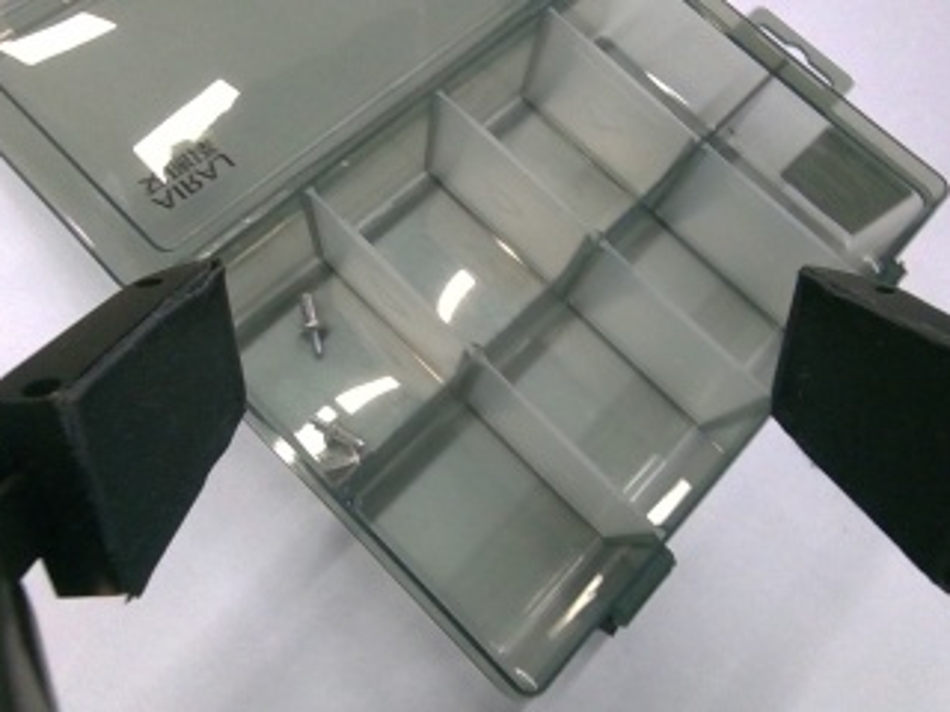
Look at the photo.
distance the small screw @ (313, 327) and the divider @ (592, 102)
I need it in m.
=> About 0.117m.
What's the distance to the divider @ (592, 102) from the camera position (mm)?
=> That's 213mm.
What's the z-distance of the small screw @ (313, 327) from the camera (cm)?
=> 19.9cm.
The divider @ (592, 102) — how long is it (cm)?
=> Probably 6.0cm.
